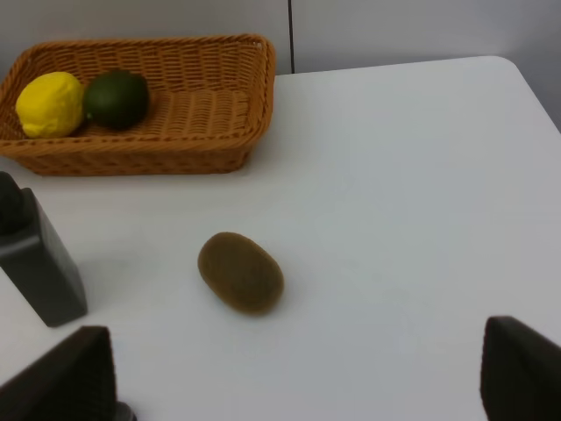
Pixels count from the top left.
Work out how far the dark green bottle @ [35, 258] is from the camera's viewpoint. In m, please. 0.381 m.
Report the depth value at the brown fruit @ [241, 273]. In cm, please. 42.6 cm.
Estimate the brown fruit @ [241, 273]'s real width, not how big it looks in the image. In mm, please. 53 mm.
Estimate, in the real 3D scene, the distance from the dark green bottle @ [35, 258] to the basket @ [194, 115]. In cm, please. 30.9 cm.
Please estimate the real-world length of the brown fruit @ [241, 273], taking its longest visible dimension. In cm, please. 8.2 cm.
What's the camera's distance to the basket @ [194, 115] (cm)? 64.1 cm.
